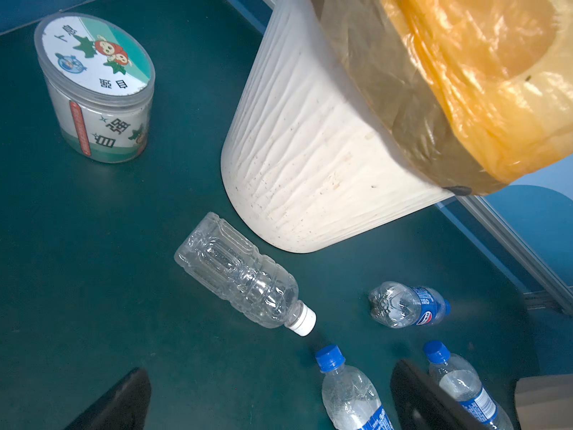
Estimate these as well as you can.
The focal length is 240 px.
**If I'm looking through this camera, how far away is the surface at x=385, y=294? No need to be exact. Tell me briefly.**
Estimated at 350 millimeters.

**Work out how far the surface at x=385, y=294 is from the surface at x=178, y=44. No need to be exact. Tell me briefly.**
Looks like 455 millimeters.

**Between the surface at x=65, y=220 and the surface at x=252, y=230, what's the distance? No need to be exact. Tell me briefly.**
Roughly 190 millimeters in a straight line.

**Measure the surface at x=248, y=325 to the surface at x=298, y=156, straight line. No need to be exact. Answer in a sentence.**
I'd say 178 millimeters.

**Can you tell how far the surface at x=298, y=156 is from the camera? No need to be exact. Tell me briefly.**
Roughly 205 millimeters from the viewpoint.

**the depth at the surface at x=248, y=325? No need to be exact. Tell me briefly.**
Maybe 260 millimeters.

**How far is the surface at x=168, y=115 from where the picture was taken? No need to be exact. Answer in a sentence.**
I'd estimate 306 millimeters.

